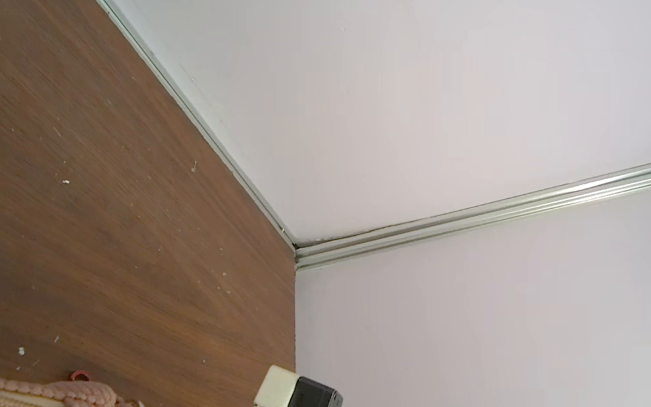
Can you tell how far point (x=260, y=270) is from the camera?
Looks like 677 mm.

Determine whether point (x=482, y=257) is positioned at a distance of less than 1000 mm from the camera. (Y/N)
Y

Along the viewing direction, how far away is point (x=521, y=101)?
591 mm or so.

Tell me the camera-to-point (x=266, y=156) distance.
674 mm from the camera.

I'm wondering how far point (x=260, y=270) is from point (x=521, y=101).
roughly 433 mm

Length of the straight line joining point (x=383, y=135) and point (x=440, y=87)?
They're about 103 mm apart.

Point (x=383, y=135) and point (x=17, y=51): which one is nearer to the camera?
Pretty sure it's point (x=17, y=51).

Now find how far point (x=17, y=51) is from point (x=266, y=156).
Estimated: 340 mm.

